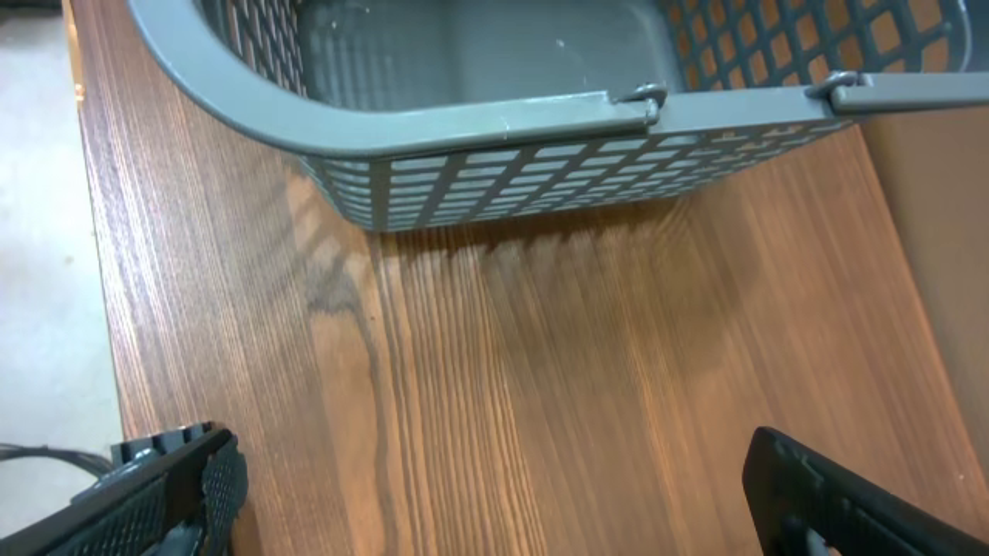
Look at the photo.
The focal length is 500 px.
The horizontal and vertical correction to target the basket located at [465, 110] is 0.010 metres to the left and 0.048 metres up.
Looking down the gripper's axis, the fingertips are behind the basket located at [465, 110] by 0.110 metres.
